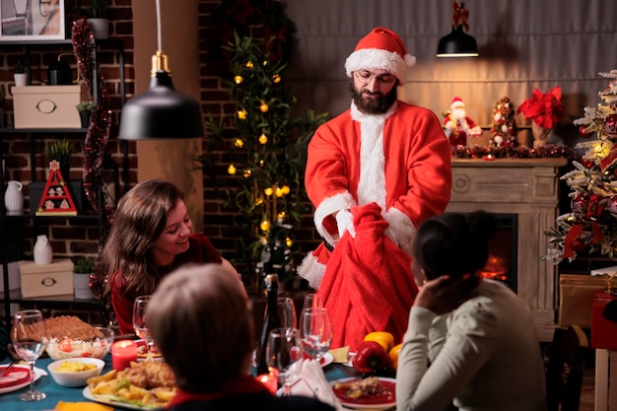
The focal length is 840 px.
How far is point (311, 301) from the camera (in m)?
2.145
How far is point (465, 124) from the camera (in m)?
5.230
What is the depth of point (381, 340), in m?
2.211
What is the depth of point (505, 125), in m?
5.234
